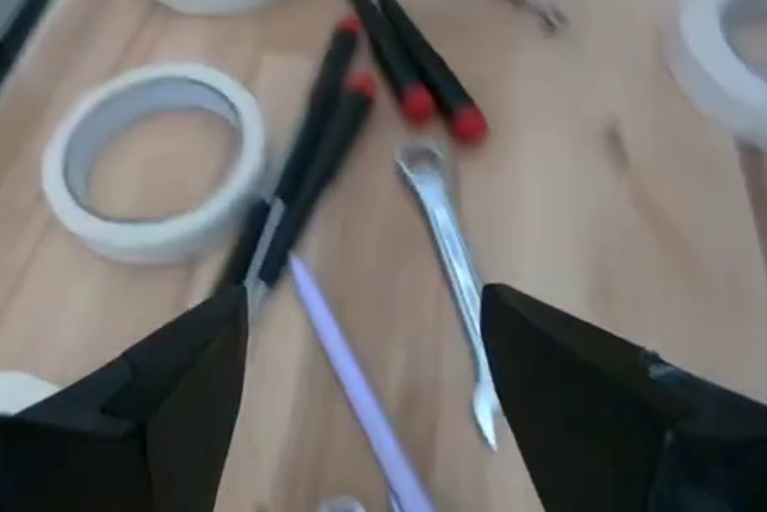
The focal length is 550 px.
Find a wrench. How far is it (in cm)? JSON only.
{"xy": [422, 160], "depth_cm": 24.8}
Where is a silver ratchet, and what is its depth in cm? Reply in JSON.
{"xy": [546, 11], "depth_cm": 28.8}
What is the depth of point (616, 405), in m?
0.066
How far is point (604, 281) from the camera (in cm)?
21.4
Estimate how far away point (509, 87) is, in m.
0.267
